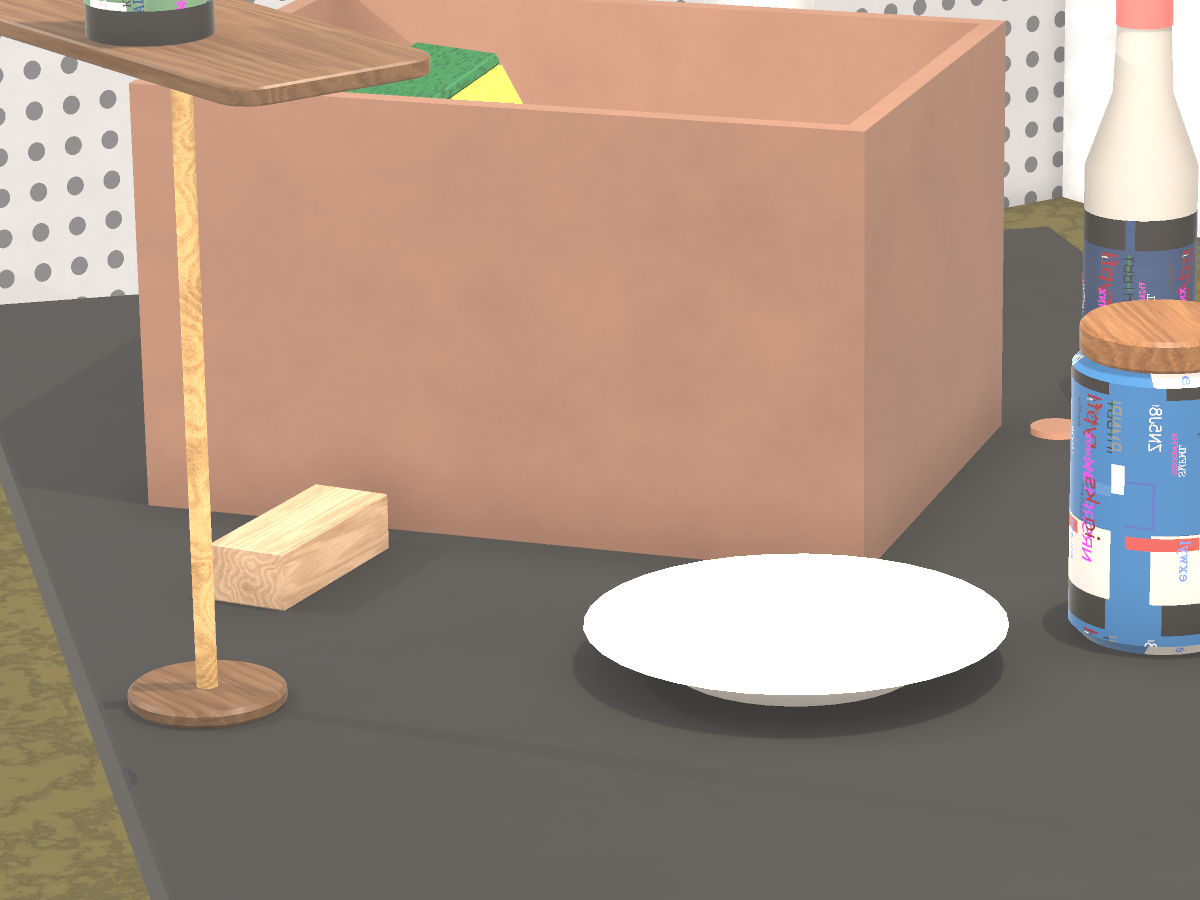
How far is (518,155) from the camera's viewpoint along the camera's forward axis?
7.289 feet

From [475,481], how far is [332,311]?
11.0cm

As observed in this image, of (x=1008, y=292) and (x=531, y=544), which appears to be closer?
(x=531, y=544)

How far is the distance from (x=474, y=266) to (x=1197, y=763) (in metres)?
0.473

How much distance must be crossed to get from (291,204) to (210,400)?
0.380 ft

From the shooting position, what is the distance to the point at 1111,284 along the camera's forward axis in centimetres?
242.5

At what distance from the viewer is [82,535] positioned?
2.301 meters

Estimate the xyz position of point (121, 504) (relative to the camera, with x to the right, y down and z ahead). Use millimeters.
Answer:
(-244, 28, 2348)

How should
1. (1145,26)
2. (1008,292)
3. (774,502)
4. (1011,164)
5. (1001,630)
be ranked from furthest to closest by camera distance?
(1011,164)
(1008,292)
(1145,26)
(774,502)
(1001,630)

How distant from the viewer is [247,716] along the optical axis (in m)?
2.040

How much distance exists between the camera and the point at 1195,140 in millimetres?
6475

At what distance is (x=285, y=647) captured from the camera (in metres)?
2.137

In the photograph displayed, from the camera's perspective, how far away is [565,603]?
2191 millimetres

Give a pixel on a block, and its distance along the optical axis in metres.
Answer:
(299, 547), 2.191 metres

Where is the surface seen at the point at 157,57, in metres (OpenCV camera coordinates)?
(-0.184, -0.164, 1.916)

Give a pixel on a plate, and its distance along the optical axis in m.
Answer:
(796,627), 2.141 m

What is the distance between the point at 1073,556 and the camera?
2123 millimetres

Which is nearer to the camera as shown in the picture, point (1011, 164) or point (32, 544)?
point (32, 544)

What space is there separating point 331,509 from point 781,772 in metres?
0.356
